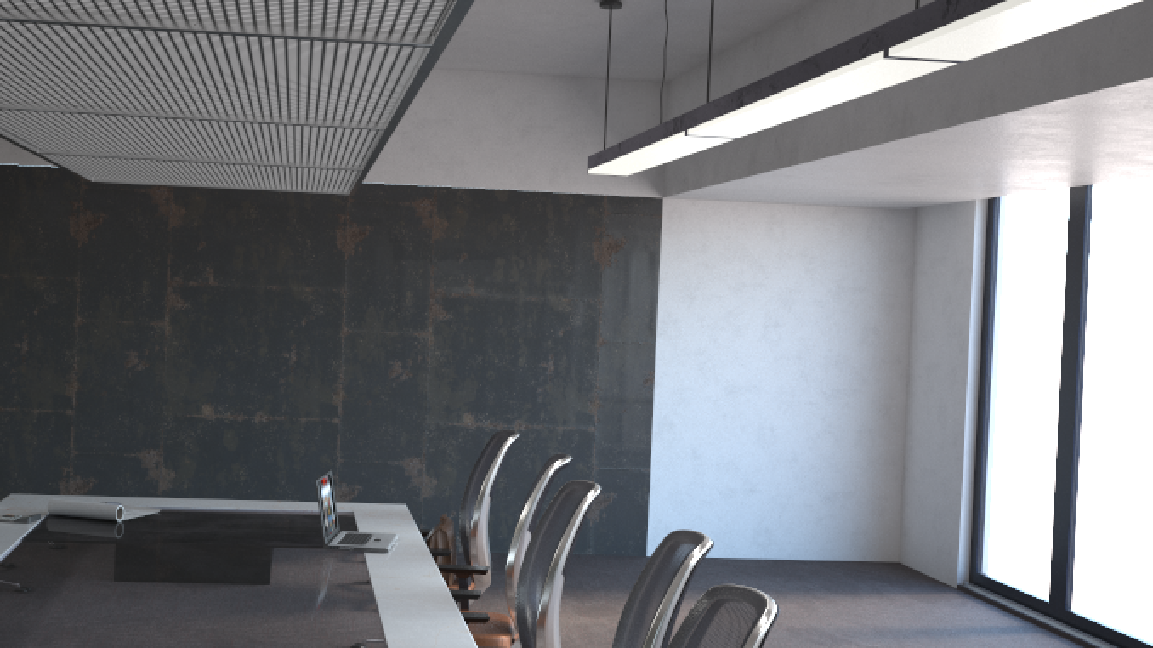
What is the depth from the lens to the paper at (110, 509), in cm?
675.6
